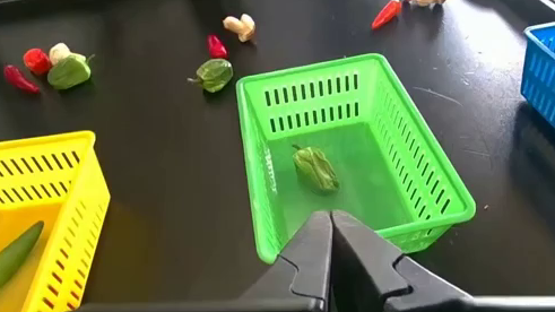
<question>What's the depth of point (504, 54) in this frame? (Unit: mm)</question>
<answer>Approximately 353 millimeters.</answer>
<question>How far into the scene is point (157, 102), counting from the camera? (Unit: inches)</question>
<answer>Approximately 14.6 inches.</answer>
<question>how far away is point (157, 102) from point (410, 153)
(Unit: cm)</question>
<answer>Approximately 24.9 centimeters.</answer>
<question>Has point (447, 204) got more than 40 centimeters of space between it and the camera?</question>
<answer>No.</answer>
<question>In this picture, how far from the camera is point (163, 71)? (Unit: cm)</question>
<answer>Approximately 40.5 centimeters.</answer>
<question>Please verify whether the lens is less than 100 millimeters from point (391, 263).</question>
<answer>Yes.</answer>
